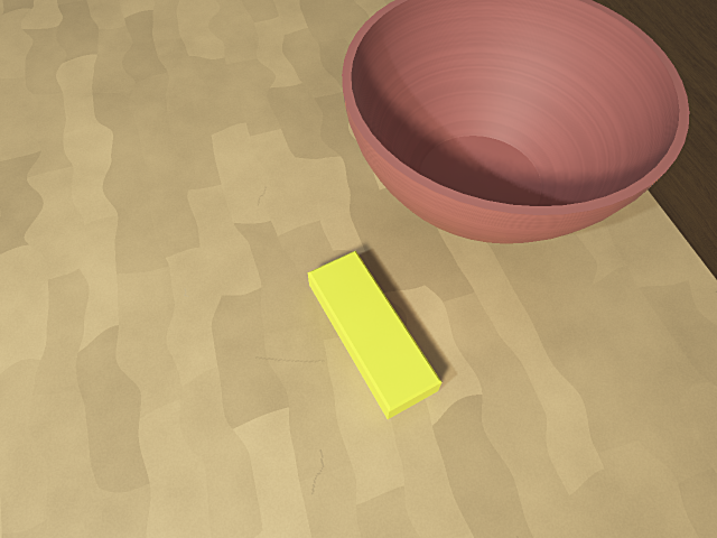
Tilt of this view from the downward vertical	31 deg
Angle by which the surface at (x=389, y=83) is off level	61 deg
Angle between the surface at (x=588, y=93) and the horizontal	61 deg
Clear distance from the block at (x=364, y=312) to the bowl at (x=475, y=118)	1.3 inches
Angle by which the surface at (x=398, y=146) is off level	51 deg
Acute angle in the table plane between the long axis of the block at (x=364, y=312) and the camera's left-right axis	61 deg
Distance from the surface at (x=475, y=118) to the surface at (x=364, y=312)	5.7 inches
